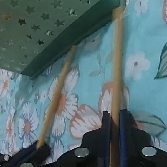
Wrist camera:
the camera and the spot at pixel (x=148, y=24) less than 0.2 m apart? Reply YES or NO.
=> YES
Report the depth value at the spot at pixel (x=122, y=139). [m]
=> 0.091 m
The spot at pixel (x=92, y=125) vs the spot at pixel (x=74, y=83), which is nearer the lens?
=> The spot at pixel (x=92, y=125)
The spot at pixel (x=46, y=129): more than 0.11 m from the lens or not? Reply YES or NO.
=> YES
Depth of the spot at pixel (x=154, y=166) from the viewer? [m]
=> 0.068 m
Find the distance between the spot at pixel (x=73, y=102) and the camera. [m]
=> 0.165 m
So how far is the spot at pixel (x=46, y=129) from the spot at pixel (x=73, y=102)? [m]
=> 0.055 m
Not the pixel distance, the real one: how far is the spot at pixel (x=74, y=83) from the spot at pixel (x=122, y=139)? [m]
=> 0.088 m
